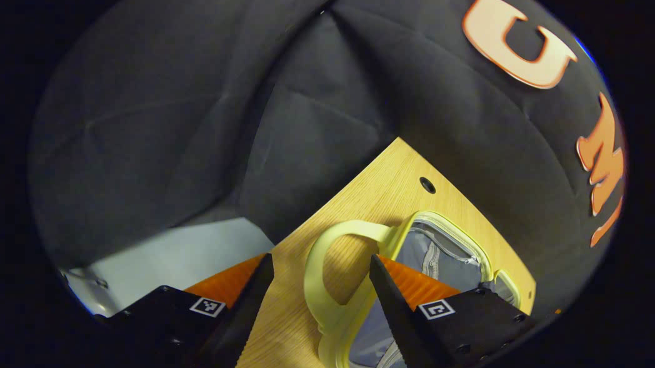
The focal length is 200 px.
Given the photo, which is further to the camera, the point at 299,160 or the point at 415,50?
the point at 299,160

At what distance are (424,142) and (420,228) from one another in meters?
0.351

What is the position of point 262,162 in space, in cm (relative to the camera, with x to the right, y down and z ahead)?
(-24.2, -8.8, 71.1)

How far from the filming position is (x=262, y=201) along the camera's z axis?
2.610ft

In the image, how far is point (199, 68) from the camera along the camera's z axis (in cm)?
30.1

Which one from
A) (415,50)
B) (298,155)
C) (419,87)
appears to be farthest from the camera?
(298,155)

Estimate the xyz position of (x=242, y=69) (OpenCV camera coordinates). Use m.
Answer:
(-0.218, -0.327, 0.391)

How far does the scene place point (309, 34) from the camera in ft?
1.342

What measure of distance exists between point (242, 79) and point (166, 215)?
60.6 centimetres

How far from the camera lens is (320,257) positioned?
18.7 centimetres

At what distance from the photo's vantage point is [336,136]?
2.076 ft

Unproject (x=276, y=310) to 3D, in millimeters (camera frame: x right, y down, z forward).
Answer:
(-47, 137, 147)

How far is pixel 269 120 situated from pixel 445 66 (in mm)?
567

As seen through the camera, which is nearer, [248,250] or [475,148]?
[475,148]

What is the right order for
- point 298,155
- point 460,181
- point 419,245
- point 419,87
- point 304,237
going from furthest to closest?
point 298,155
point 460,181
point 419,87
point 419,245
point 304,237

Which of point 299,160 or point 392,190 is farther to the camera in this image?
point 299,160

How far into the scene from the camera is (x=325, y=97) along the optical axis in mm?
559

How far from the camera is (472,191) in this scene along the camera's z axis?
0.519 metres

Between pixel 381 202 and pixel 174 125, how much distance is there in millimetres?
515

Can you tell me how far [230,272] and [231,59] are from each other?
494 millimetres

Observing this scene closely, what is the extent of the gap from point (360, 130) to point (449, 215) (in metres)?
0.392

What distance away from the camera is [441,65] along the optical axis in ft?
1.137

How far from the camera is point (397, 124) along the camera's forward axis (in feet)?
1.764
